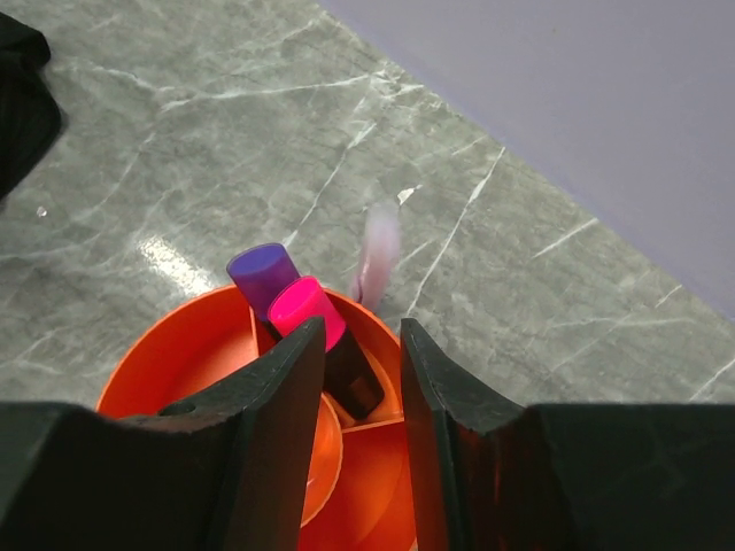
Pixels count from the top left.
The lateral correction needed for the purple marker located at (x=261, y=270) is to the left.
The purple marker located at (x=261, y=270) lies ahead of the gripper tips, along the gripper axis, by 37 millimeters.
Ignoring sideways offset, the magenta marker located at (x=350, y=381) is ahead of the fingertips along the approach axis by 23 millimeters.
